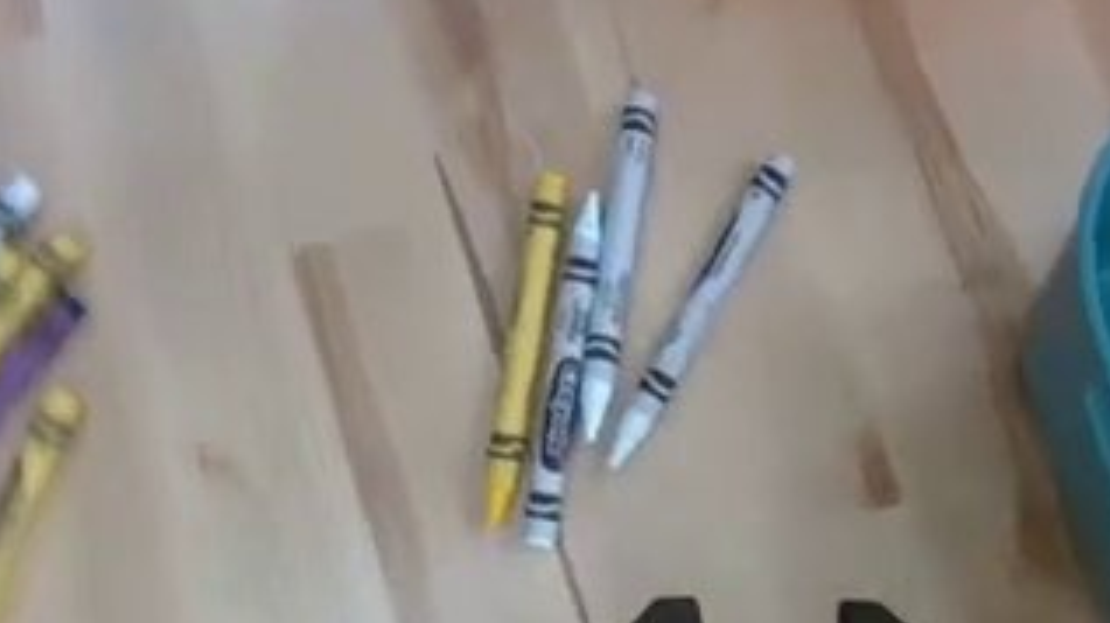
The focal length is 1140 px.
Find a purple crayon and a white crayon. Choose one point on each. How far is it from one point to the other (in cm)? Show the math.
Purple crayon: at (29, 358), depth: about 28.7 cm
White crayon: at (768, 187), depth: about 29.6 cm
Offset across the image: about 19.3 cm
Depth offset = 29.6 - 28.7 = 0.9 cm
Distance = sqrt(offset across the image^2 + depth offset^2) = sqrt(19.3^2 + 0.9^2) = 19.3 cm
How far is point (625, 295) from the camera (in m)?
0.29
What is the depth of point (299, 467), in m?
0.29
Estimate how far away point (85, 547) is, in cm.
28.5
